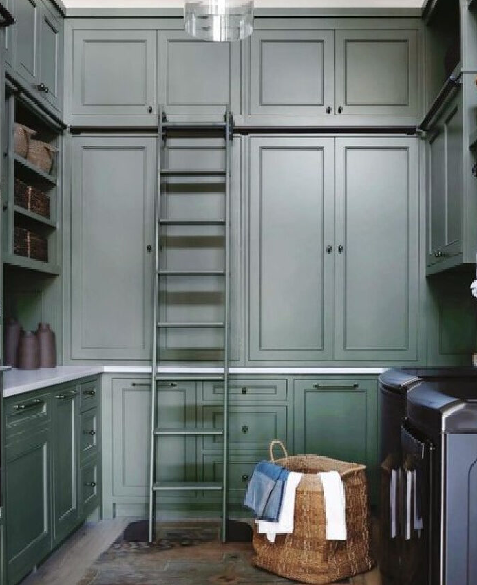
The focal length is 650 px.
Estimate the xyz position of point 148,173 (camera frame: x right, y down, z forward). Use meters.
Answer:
(-0.50, -0.66, 3.68)

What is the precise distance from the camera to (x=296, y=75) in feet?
11.9

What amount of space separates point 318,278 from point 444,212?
0.78m

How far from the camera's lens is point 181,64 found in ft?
12.0

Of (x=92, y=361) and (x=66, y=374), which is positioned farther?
(x=92, y=361)

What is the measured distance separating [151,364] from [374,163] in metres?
1.66

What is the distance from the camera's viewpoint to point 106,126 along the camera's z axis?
3.68 meters

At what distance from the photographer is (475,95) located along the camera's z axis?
276cm

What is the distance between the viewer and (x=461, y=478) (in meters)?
1.64

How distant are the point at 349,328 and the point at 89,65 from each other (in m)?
2.05

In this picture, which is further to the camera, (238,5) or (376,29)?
(376,29)

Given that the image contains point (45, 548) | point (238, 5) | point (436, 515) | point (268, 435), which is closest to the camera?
point (436, 515)

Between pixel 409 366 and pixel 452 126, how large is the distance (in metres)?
1.30

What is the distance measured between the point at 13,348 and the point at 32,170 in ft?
3.06

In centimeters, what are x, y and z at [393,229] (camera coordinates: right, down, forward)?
(86, -35, 360)

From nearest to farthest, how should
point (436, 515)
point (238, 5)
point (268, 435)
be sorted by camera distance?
point (436, 515) < point (238, 5) < point (268, 435)

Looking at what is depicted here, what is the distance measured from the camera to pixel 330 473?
2727 mm

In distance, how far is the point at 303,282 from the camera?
11.8 ft

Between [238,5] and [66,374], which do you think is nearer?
[238,5]

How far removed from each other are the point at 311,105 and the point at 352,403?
5.41 feet

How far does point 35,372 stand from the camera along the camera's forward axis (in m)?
3.21

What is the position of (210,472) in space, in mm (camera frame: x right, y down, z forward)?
(-153, 979, 3527)

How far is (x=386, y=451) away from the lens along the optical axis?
257 centimetres
